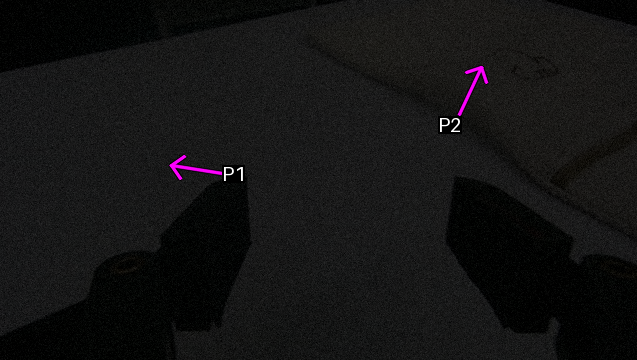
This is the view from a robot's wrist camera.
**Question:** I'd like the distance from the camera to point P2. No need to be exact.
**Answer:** ~317 millimetres

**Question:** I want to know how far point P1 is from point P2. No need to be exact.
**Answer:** ~295 millimetres

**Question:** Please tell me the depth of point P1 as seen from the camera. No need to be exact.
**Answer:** ~231 millimetres

